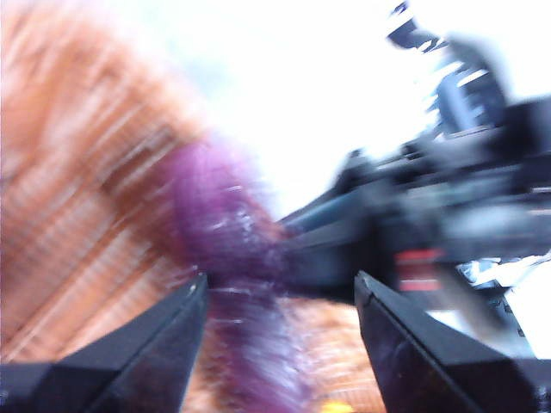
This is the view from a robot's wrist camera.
### What distance separates the surface at column 278, row 311 from the camera?
193 mm.

### the depth at the surface at column 449, row 252?
169 mm.

### How far does the surface at column 307, row 164 lie from the point of view of this shot?
464 mm.

### Is the surface at column 517, row 121 nearer to the point the photo was taken from than the surface at column 279, row 148? Reply YES or NO.
YES.

### Please give distance of the surface at column 333, row 386 from the surface at column 278, row 311.
93 mm.

### Which is the closer of the two, the surface at column 333, row 386 or the surface at column 287, row 157?
The surface at column 333, row 386.

